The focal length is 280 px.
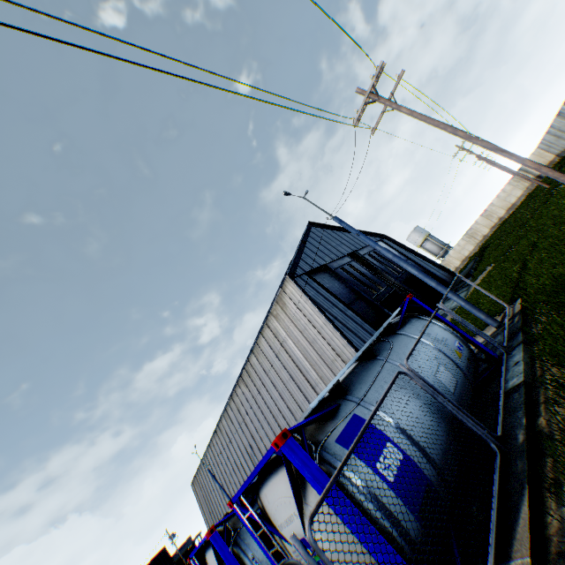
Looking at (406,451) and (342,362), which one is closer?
(406,451)

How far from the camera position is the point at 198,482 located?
153 ft

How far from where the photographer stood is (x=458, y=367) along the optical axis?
709 cm

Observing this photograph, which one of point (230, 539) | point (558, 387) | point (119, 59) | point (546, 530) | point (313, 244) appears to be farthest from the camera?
point (313, 244)

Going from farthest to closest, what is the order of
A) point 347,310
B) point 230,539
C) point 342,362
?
point 347,310 > point 342,362 > point 230,539

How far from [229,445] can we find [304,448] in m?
37.2

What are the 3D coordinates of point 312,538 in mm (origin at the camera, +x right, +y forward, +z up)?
(327, 3037, -2757)

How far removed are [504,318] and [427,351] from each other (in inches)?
228

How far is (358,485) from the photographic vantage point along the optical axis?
3674mm

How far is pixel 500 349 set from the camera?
781 cm

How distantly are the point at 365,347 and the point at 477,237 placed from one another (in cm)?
5738

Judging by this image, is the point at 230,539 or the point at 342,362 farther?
the point at 342,362

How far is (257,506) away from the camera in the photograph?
7895mm

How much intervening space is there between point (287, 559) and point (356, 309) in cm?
2238

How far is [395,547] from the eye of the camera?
3.60m

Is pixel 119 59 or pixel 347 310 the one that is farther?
pixel 347 310

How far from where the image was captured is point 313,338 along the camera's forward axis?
2173 cm

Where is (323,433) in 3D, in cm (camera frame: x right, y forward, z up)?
(68, 468, -251)

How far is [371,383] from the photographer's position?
19.0 feet

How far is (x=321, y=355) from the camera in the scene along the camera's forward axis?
21312mm

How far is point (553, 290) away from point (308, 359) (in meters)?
16.6

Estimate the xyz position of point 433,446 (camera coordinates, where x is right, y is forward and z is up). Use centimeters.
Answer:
(267, 498, -289)

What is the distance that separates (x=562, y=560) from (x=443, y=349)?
4521 millimetres
